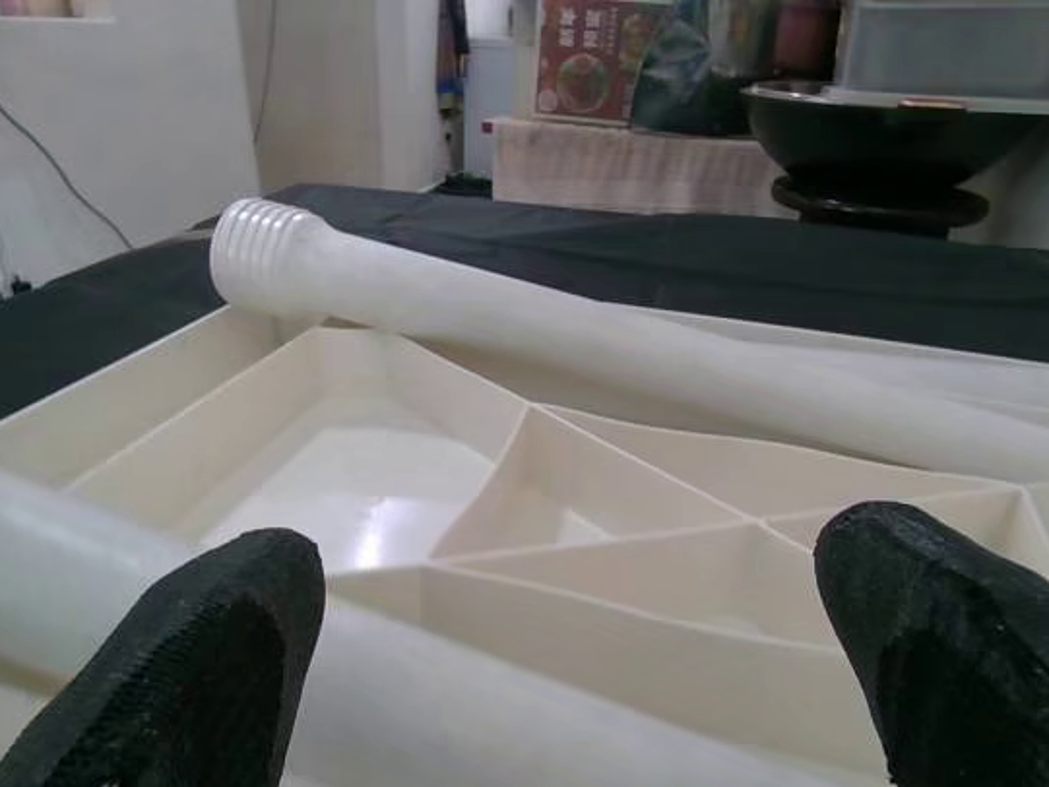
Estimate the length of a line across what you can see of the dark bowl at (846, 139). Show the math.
Real size ~ 26.3 cm
Opposite edges: (750, 125), (996, 161)
Size in the image = sqrt((996 - 750)**2 + (161 - 125)**2) = 249 px
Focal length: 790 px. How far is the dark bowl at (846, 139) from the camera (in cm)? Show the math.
Depth = focal length * real size / size in the image = 790 * 26.3 / 249 = 83.4 cm
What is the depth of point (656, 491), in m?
0.26
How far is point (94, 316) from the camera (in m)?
0.44
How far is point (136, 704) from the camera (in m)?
0.06
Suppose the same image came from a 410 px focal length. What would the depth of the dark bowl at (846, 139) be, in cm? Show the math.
Depth = focal length * real size / size in the image = 410 * 26.3 / 249 = 43.3 cm
